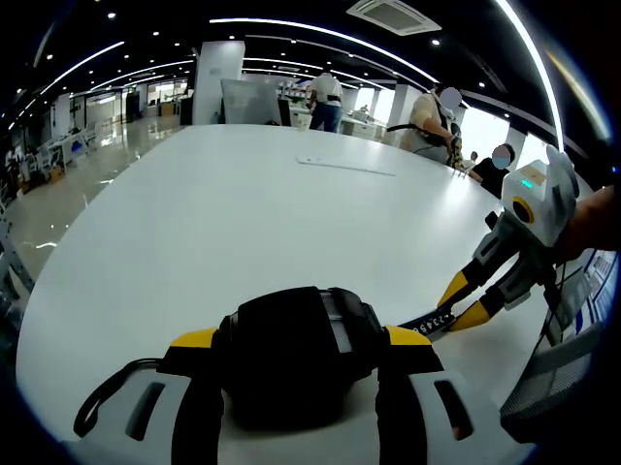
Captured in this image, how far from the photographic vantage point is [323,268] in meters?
0.220

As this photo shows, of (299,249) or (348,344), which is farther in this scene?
(299,249)

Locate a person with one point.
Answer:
[325,92]

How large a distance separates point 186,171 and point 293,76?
22.089 feet

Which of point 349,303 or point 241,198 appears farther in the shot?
point 241,198

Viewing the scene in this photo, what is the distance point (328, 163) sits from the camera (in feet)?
1.752

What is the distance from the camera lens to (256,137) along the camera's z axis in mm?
683

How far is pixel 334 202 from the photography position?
1.144 ft

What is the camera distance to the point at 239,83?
901 mm

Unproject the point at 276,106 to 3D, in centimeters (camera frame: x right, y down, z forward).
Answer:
(-21.1, -89.4, 118.1)

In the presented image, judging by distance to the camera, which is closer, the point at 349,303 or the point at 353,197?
the point at 349,303

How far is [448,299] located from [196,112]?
3932mm

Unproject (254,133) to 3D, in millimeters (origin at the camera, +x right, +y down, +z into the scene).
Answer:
(-212, -424, 740)

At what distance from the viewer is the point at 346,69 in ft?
15.098

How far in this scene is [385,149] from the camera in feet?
3.245

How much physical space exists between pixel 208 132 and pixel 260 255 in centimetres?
75.6

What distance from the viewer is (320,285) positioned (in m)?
0.201

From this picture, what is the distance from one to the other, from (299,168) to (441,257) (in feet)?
1.157
